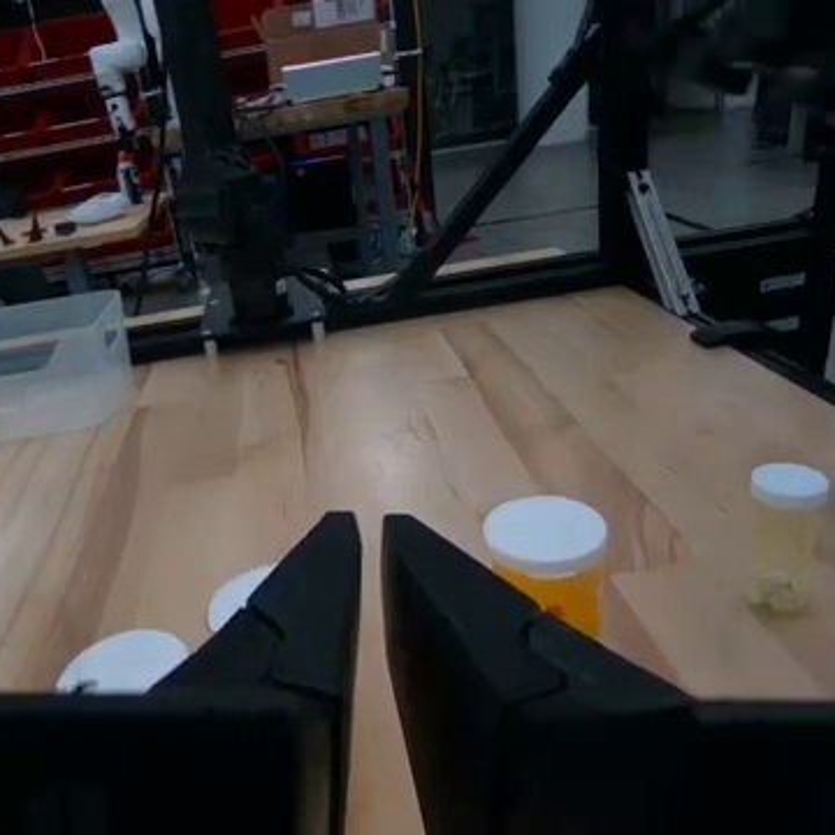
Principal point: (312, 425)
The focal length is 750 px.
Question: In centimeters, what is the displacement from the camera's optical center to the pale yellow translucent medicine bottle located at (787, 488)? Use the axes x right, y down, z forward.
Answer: (19.0, 2.5, 29.7)

